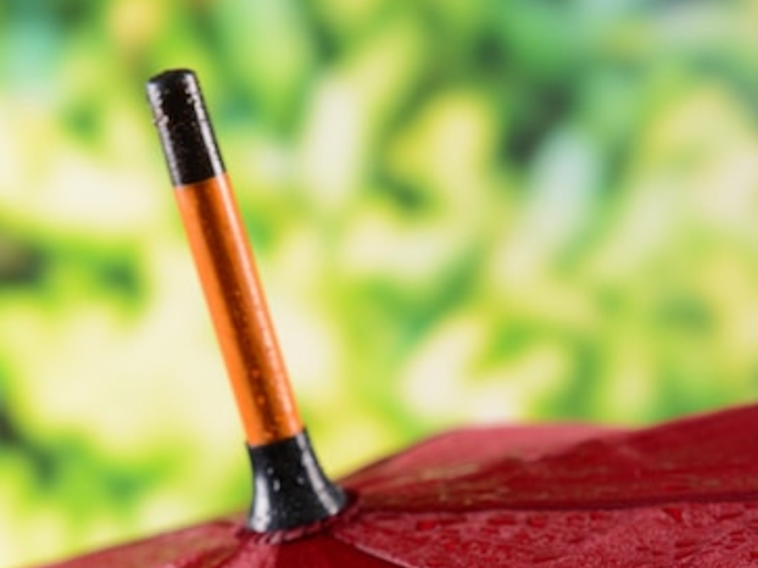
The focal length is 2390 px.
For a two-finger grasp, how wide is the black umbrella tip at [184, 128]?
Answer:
1.0 cm
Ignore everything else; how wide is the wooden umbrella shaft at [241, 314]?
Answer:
1.0 cm
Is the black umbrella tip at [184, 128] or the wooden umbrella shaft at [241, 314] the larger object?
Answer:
the wooden umbrella shaft
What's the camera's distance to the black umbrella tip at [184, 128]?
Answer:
45.1 cm
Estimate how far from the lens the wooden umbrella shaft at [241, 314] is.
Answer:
46.3 cm
